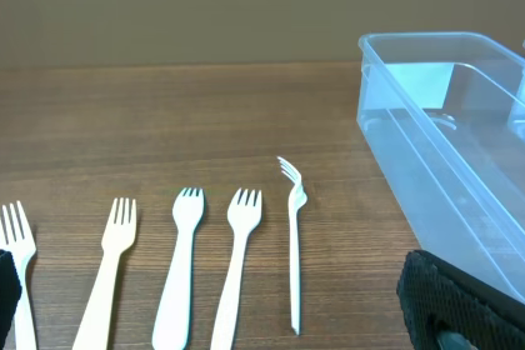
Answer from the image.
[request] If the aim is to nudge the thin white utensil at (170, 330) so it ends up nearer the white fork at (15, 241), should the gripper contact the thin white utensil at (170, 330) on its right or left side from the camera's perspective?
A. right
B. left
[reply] A. right
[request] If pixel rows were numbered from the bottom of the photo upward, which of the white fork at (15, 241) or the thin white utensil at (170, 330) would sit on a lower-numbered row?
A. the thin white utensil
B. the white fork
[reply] A. the thin white utensil
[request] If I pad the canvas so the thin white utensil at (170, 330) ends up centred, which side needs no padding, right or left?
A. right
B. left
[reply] A. right
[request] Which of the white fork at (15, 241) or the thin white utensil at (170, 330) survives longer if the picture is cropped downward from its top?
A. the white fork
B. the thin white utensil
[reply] B. the thin white utensil
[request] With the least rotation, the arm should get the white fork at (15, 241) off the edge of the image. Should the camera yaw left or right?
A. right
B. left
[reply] A. right
